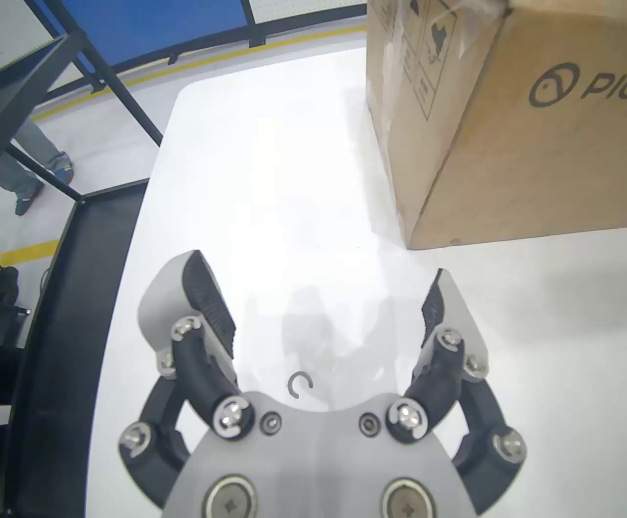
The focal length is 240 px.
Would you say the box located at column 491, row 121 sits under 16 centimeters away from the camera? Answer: yes
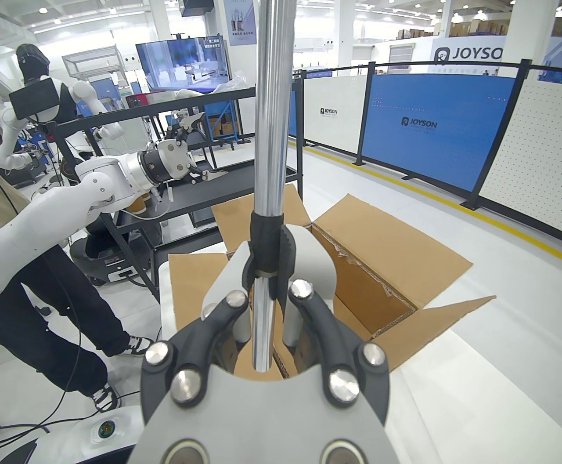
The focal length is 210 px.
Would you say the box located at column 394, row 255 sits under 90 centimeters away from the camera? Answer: yes
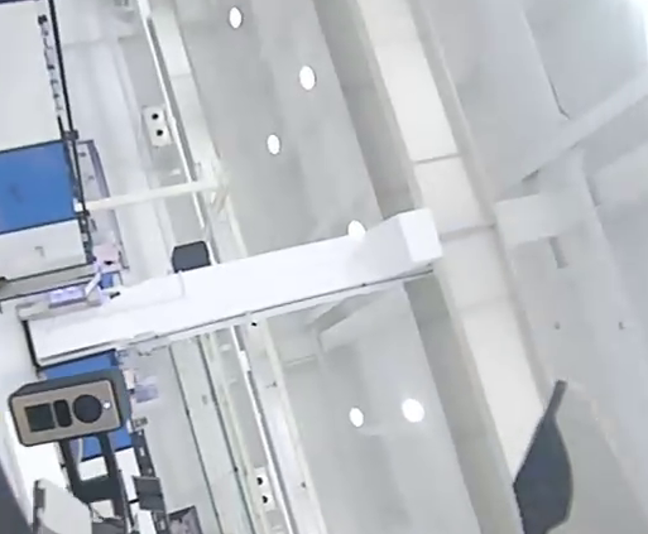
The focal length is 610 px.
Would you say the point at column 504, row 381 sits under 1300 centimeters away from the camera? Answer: yes
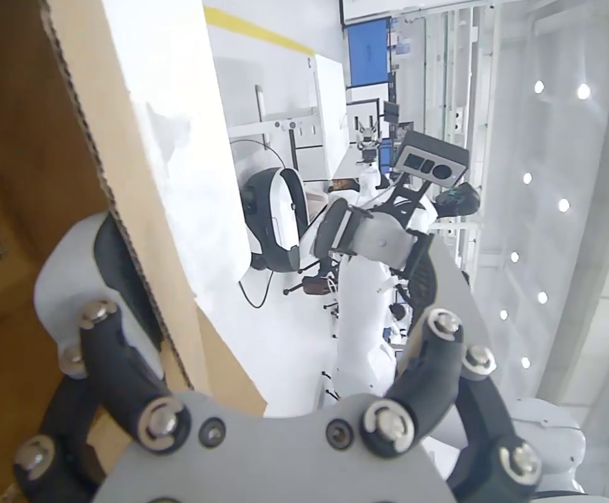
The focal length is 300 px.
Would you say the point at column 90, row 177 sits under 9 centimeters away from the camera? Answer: no
